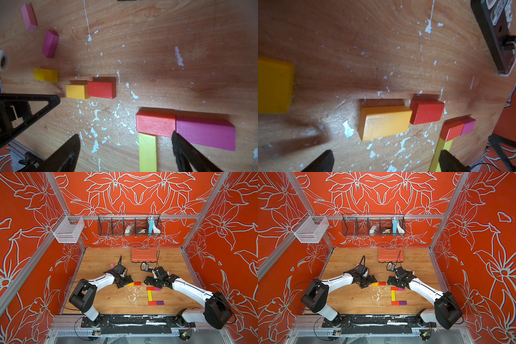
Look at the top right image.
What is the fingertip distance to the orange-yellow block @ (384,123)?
28 mm.

